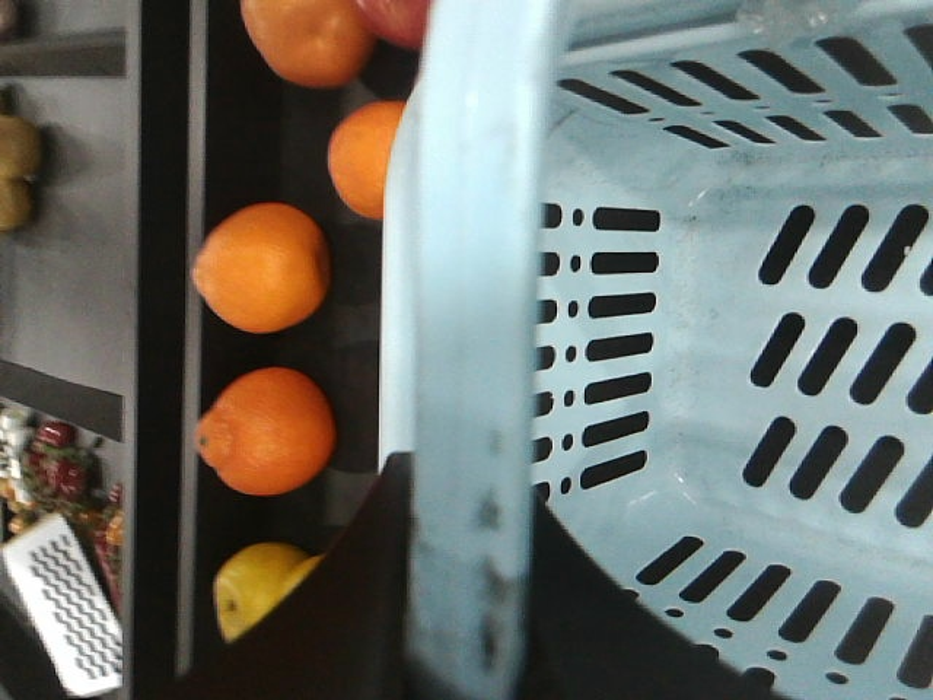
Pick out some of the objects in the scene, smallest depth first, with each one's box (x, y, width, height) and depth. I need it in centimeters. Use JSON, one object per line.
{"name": "white plastic basket", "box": [382, 0, 551, 700], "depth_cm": 29.8}
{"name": "orange fruit", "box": [328, 101, 77, 119], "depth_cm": 43.4}
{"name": "orange fruit", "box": [241, 0, 135, 88], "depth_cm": 46.8}
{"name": "orange fruit", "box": [192, 203, 137, 129], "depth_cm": 49.7}
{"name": "orange fruit", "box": [195, 366, 142, 130], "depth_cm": 50.8}
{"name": "yellow lemon", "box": [213, 542, 96, 100], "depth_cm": 54.0}
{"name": "red apple", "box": [45, 458, 42, 44], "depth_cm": 87.5}
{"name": "red apple", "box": [35, 420, 42, 28], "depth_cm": 90.0}

